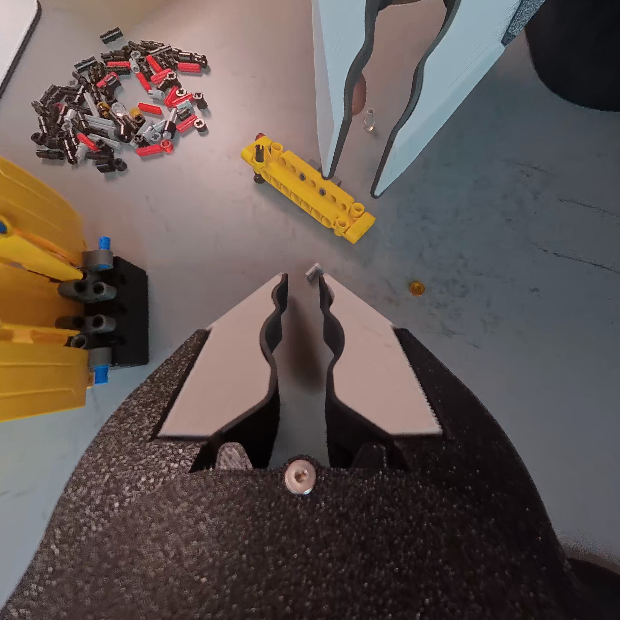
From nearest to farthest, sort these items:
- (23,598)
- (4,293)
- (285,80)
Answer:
(23,598), (4,293), (285,80)

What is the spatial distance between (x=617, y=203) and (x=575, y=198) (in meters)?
0.024

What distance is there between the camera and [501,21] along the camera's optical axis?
0.293 ft

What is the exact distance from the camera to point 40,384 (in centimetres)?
9.4

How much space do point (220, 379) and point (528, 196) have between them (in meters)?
0.207

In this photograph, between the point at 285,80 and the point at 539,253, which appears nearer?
the point at 539,253

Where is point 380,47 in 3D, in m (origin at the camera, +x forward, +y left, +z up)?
(0.196, -0.052, 0.193)

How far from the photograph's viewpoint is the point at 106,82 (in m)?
0.190

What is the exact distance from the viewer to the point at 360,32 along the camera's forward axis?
0.098m

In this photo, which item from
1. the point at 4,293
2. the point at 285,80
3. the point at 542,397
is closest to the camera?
the point at 4,293

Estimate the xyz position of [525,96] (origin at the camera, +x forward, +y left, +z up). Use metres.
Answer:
(0.183, -0.148, 0.146)

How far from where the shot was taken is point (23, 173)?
0.100 metres

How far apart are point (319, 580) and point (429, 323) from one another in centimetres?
13.6

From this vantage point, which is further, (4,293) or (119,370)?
(119,370)

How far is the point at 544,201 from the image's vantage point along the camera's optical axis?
167 mm

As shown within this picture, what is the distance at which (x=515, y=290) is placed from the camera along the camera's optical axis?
0.513 ft

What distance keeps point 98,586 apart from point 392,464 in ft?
0.182

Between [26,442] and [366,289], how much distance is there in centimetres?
20.4

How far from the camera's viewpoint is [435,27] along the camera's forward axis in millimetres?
198

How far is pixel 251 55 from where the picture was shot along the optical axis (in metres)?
0.198

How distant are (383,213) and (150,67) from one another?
20.5cm

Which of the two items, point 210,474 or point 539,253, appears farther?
point 539,253

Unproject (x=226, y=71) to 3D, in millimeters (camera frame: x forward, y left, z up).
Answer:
(196, 61, 175)
